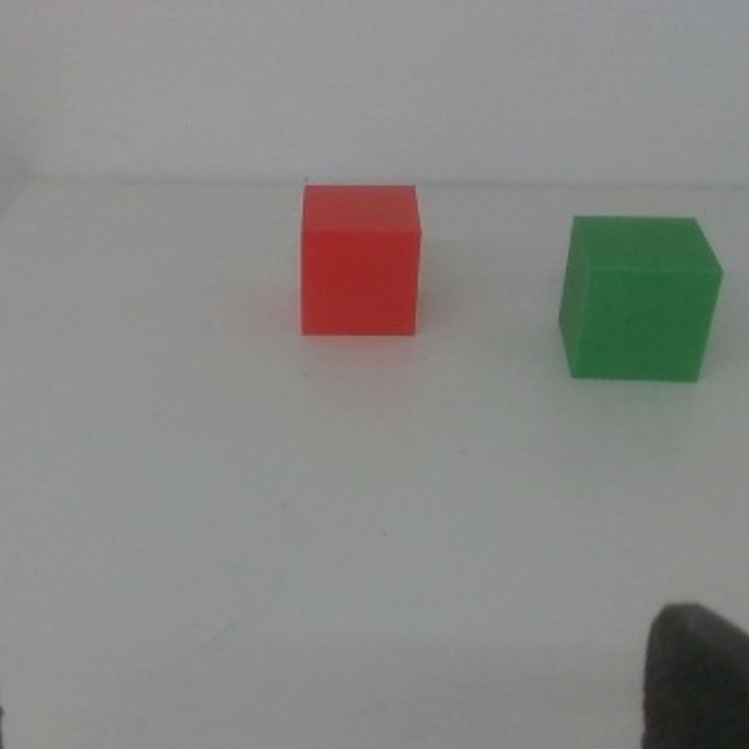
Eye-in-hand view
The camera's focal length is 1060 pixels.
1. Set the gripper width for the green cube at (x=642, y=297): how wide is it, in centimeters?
6.1 cm.
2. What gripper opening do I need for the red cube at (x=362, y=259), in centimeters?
5.0 cm.
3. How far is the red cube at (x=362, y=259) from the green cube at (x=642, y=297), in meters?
0.115 m.
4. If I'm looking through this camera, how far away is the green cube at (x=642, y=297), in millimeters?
415 mm.
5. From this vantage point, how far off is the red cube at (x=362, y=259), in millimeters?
453 mm.
